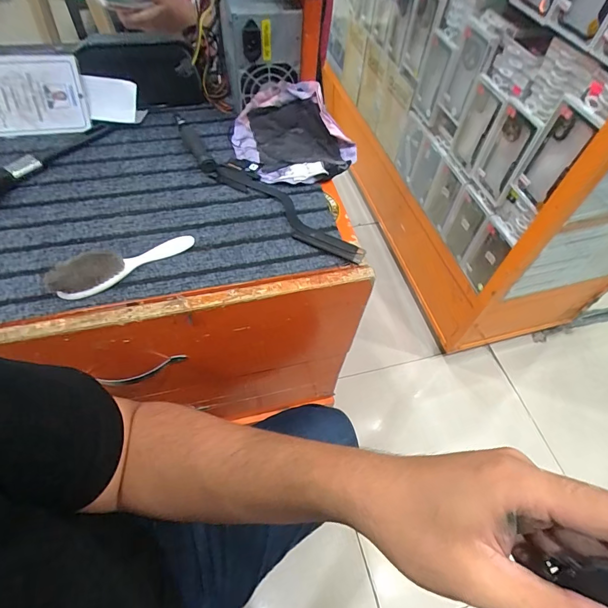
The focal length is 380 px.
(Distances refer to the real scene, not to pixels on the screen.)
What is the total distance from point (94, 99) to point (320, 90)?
320 mm

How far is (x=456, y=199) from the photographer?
0.995 metres

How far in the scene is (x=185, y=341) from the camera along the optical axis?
454mm

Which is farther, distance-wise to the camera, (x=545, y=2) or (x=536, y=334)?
(x=536, y=334)

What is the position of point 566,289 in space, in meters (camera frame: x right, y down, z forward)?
(0.712, -0.039, 1.045)

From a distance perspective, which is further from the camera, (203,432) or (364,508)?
(203,432)

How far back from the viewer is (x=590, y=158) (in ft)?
2.031

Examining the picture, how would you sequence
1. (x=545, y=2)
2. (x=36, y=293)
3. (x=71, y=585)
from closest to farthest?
(x=71, y=585), (x=36, y=293), (x=545, y=2)

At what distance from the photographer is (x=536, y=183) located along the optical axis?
2.492ft

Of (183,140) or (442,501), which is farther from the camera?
(183,140)

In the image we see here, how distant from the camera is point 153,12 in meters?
0.671

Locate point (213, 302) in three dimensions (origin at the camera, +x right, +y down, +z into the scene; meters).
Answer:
(-0.097, -0.001, 0.410)

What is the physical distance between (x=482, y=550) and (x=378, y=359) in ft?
3.592

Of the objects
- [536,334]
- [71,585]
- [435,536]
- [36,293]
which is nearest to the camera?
[435,536]

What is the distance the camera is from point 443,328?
1193mm

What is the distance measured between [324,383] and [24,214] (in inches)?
20.04

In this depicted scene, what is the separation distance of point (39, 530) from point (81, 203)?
367mm

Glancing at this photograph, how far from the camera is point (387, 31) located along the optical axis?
3.834 feet

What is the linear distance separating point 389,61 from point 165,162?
1112 mm

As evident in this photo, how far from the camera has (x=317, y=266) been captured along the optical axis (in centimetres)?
44.1

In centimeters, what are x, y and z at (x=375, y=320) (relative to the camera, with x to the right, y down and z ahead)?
(25.5, 5.8, 136.6)

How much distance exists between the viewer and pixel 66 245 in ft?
1.416

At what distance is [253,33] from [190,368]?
1.435 ft
